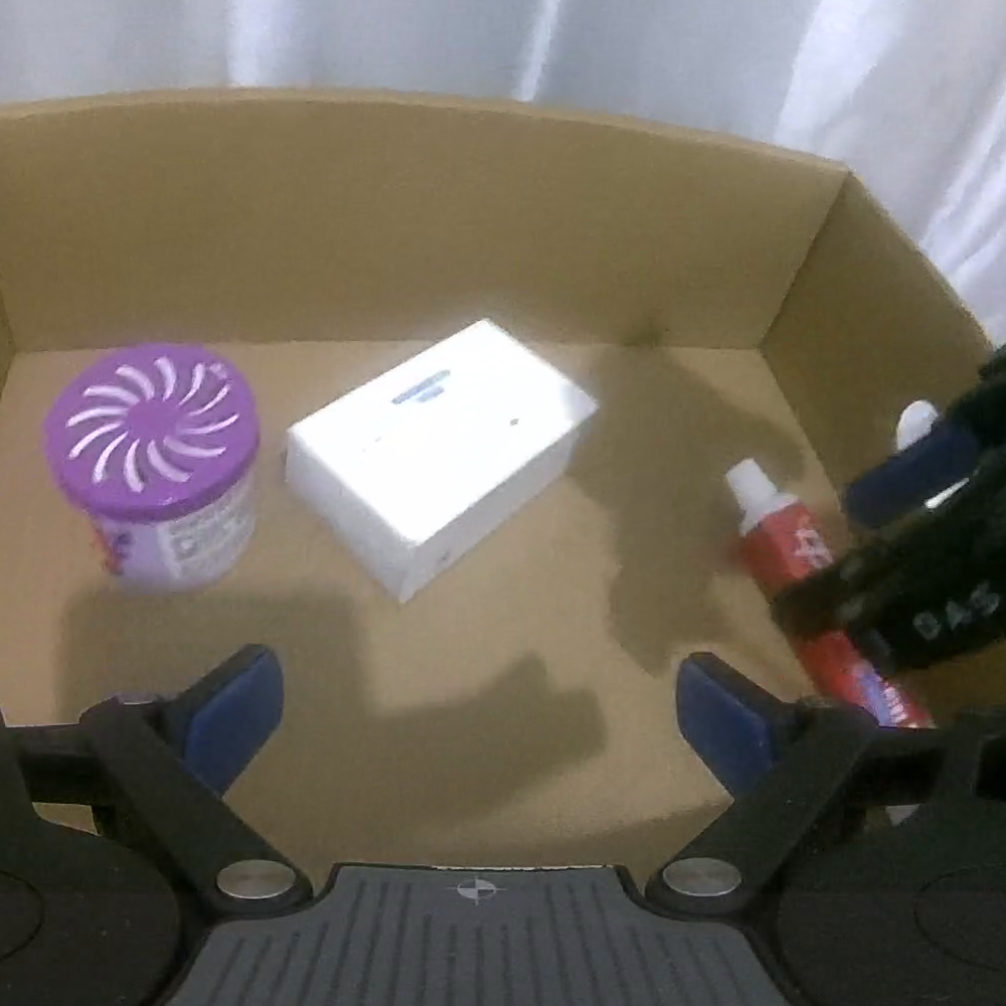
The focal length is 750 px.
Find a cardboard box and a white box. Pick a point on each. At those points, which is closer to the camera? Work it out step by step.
Cardboard box: pixel (737, 305), depth ≈ 34.8 cm
White box: pixel (441, 446), depth ≈ 24.2 cm
Compare the depths: 24.2 < 34.8
Answer: white box
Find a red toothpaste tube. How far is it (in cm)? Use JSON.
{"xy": [782, 541], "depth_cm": 26.5}
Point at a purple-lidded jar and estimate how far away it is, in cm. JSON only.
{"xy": [151, 442], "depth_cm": 20.5}
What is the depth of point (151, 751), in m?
0.09
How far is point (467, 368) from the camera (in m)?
0.26
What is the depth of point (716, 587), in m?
0.28
